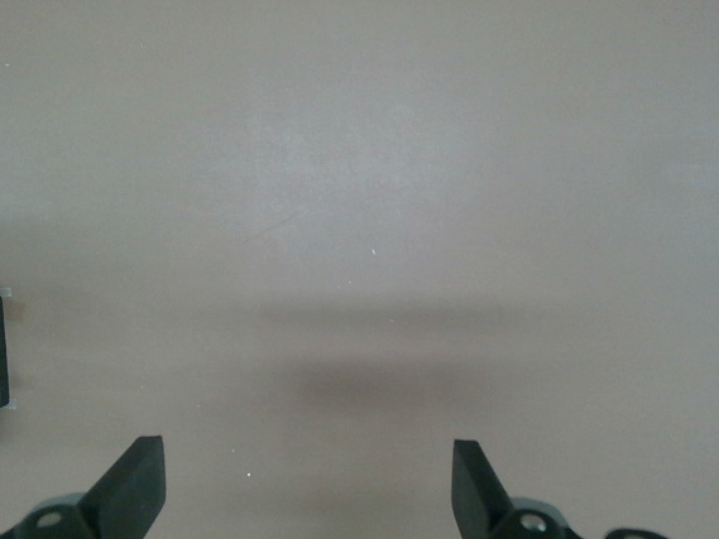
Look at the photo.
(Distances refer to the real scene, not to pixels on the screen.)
Q1. The spot at <480, 527> to the spot at <503, 336>, how far?
A1. about 0.456 m

Q2. Work out how far the spot at <480, 527> is from the camera's viewpoint.
A2. about 0.119 m

Q3. Distance, the spot at <599, 452> to the spot at <53, 28>?
A3. about 0.777 m

Q4. please estimate depth for the spot at <15, 205>
A4. about 0.538 m

Q5. From this vantage point, how far off is the spot at <53, 28>?
A5. about 0.521 m

Q6. Depth reading at the spot at <71, 38>?
A6. about 0.522 m

